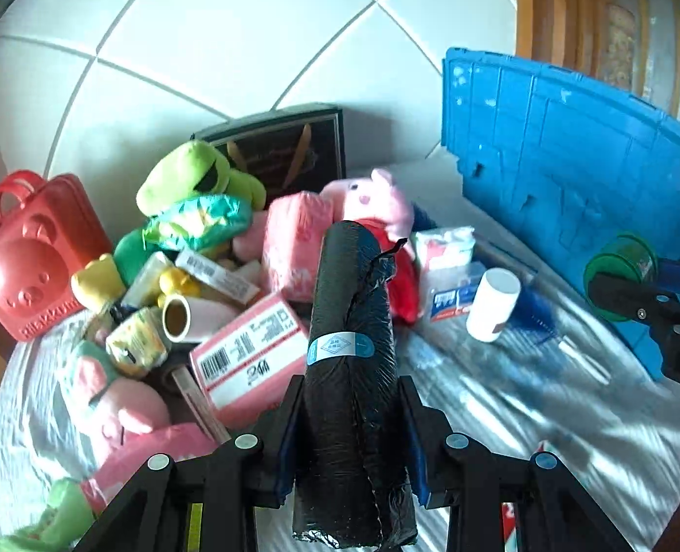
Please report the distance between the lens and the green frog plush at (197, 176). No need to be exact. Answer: The depth is 33 cm.
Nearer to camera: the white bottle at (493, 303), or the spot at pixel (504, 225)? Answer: The white bottle at (493, 303), by the look of it.
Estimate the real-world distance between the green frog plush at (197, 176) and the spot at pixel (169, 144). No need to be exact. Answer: They're about 29 cm apart.
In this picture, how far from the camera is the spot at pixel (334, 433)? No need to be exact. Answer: I'd estimate 8 cm.
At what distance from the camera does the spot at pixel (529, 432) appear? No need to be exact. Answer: The depth is 22 cm.
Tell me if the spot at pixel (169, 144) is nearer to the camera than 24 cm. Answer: no
